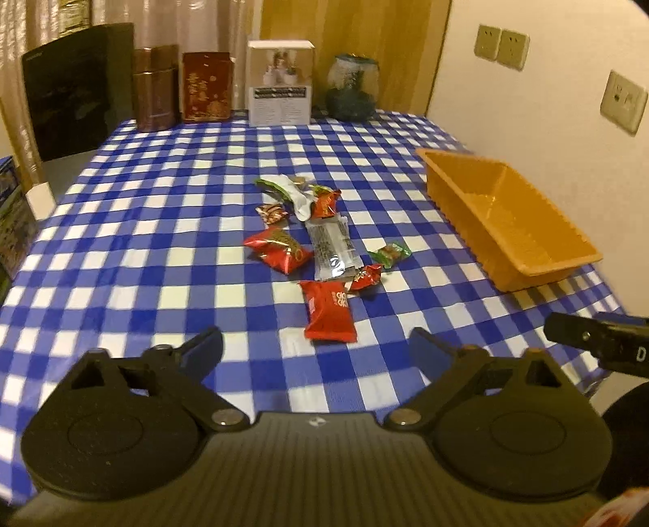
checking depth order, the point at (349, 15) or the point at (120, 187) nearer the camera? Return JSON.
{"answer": "point at (120, 187)"}
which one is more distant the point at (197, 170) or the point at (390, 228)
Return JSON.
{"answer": "point at (197, 170)"}
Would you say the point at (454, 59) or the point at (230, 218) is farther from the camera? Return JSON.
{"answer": "point at (454, 59)"}
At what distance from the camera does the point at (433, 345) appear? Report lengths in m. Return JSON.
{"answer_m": 0.110}
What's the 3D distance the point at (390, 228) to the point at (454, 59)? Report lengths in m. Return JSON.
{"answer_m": 0.628}
